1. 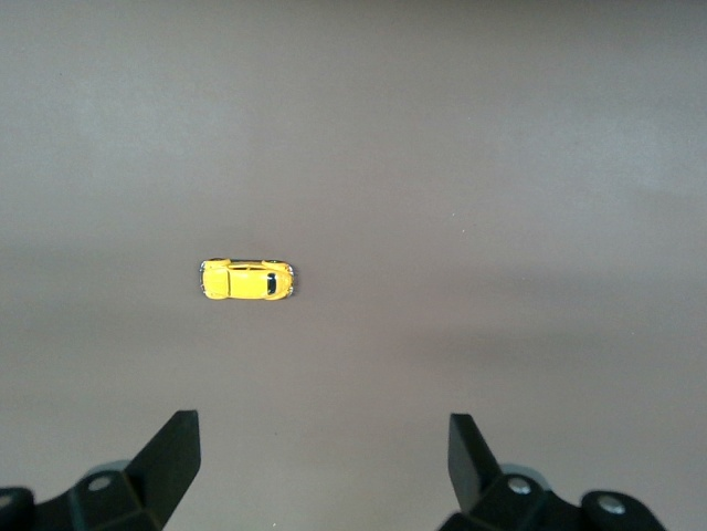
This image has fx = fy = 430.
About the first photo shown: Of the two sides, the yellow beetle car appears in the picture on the left.
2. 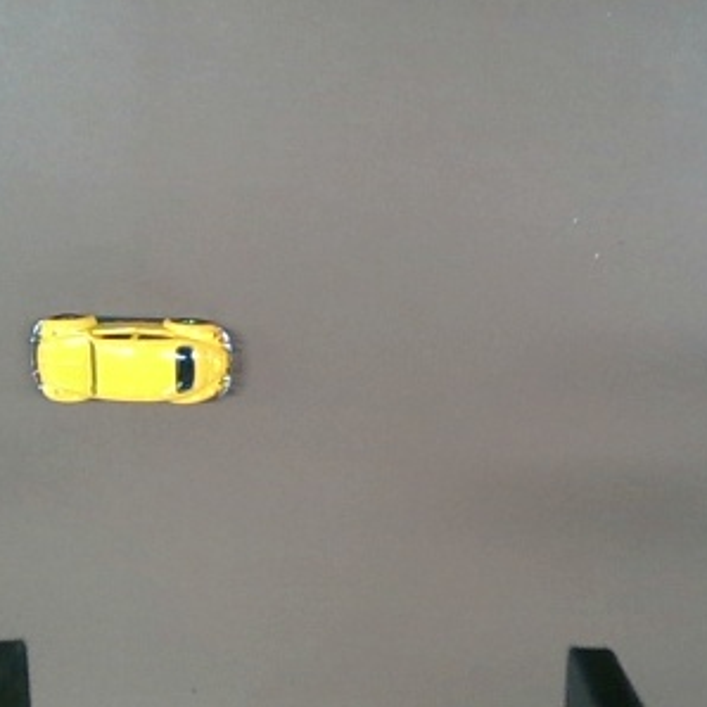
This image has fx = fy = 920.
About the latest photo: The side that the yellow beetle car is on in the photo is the left.
